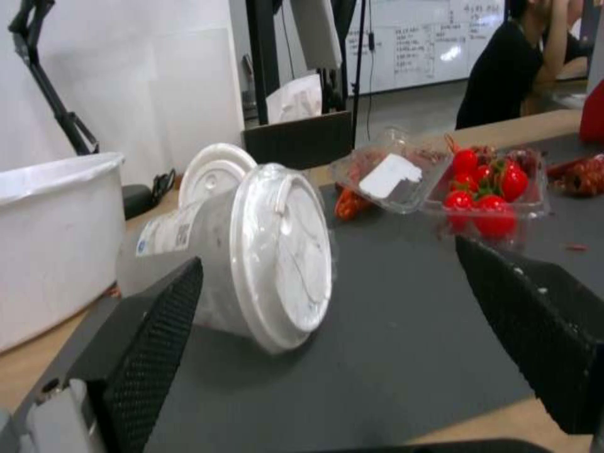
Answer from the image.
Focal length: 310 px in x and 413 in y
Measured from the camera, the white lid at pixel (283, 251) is 6.3 in away.
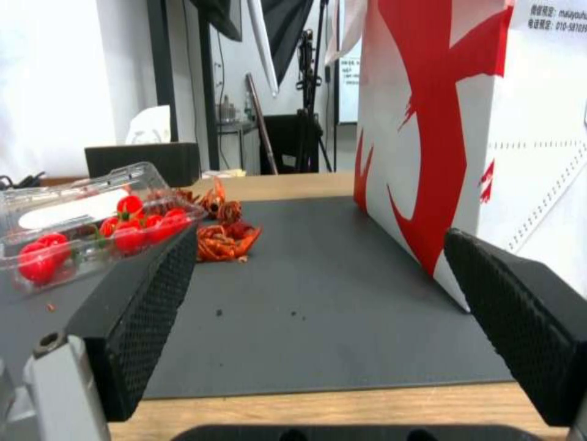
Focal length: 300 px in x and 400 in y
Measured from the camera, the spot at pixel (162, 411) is 6.7 in away.
